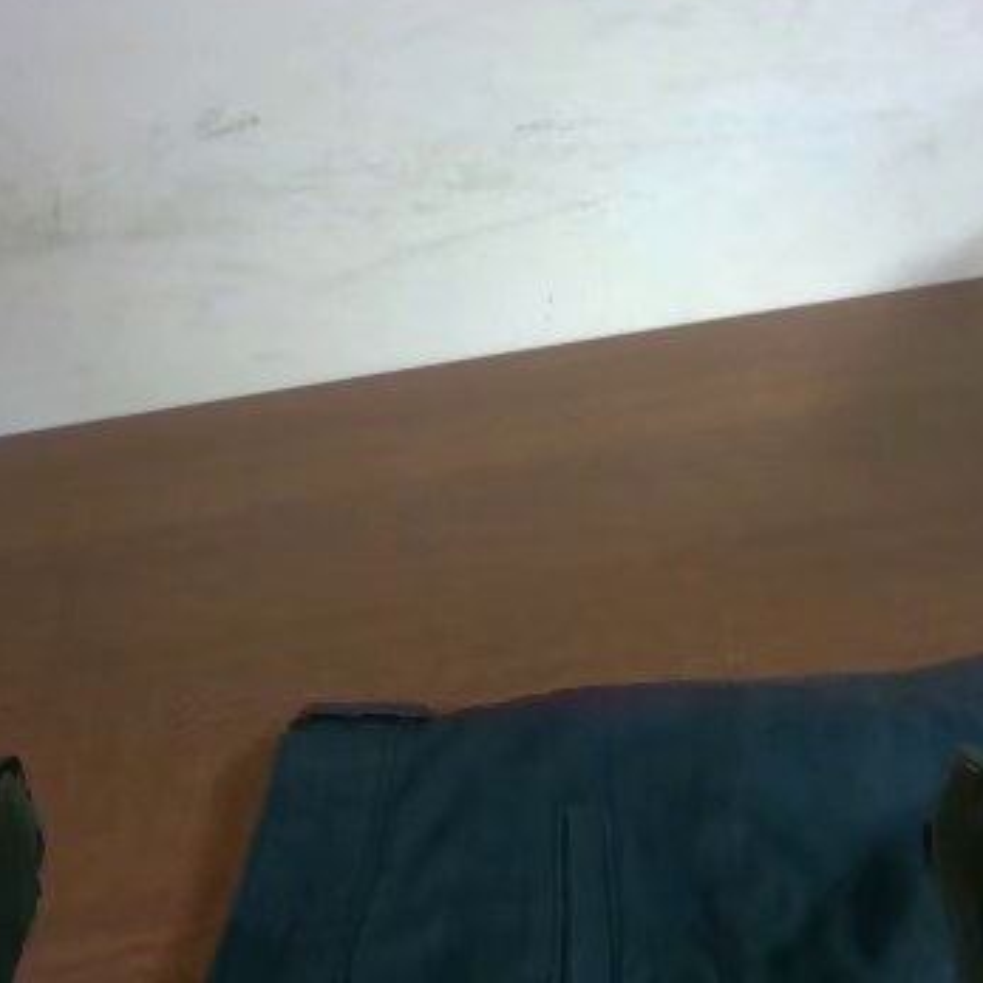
Q1. tcp to the cloth at pixel (488, 899) along the approach axis, how far
[centimetres] No need to be exact.
A1. Still 10 centimeters.

Q2. Looking at the wrist feed, should the fingers be moved up or down to point at the cloth at pixel (488, 899)?
A2. Go down.

